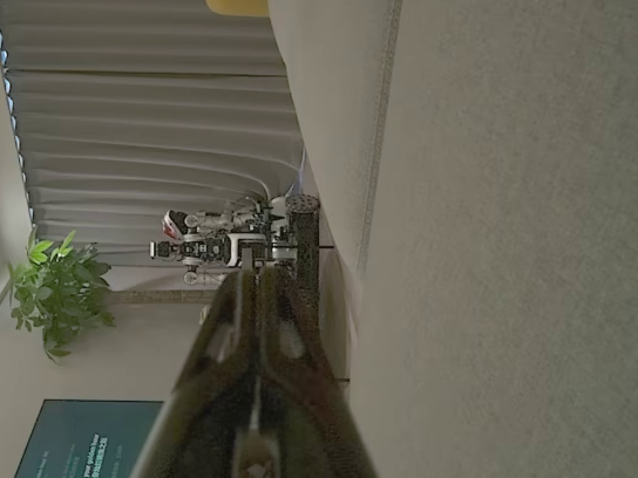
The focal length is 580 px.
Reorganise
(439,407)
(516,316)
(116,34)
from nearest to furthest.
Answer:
(516,316) < (439,407) < (116,34)

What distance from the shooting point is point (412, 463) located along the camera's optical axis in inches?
15.16

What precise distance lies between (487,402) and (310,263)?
2984mm

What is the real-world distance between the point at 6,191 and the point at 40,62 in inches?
38.94

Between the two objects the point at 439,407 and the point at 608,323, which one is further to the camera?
the point at 439,407

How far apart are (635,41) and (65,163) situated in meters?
4.44

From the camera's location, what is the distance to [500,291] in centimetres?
26.6

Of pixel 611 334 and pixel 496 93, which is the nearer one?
pixel 611 334

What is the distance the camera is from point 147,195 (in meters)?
4.35

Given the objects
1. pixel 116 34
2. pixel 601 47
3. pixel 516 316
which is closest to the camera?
pixel 601 47

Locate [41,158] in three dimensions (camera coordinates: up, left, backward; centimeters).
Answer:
(59.8, 205.9, -408.7)

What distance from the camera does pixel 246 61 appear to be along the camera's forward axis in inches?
154.54

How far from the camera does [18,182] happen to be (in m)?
4.01

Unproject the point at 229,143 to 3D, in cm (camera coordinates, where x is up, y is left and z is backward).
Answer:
(70.2, 66.3, -420.5)

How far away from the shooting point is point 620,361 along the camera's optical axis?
0.20m

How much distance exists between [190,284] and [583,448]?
12.953 ft

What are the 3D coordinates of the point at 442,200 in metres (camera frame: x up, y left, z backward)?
(0.021, -0.067, -0.328)

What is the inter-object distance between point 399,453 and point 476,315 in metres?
0.17

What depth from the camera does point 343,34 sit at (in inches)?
29.62

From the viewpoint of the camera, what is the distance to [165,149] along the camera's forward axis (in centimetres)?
416.6

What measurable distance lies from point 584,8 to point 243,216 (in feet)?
10.88

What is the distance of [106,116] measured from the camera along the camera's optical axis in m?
3.99

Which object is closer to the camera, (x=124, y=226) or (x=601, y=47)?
(x=601, y=47)
